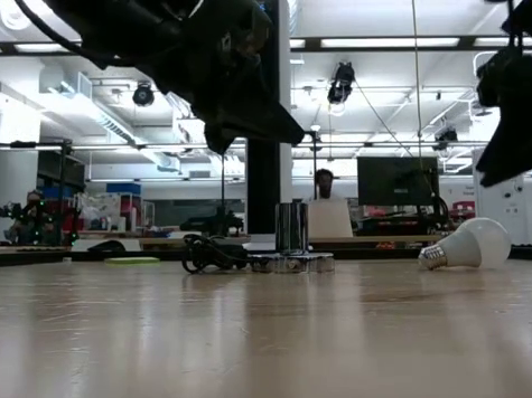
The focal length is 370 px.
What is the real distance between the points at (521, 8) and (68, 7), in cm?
46.2
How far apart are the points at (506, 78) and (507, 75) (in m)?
0.016
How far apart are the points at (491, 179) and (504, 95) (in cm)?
10.1
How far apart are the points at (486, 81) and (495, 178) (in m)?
0.116
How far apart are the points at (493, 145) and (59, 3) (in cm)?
45.0
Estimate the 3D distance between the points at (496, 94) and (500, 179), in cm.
10.3
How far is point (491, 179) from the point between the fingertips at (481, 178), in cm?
2.3
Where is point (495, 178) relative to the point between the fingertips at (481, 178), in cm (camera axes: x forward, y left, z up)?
1.0, -2.3, 0.1
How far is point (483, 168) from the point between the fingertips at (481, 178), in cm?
2.6
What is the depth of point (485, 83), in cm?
43.2
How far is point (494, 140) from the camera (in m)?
0.395
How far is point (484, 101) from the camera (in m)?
0.461
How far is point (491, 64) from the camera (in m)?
0.421
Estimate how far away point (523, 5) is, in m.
0.396
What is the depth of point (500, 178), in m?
0.430
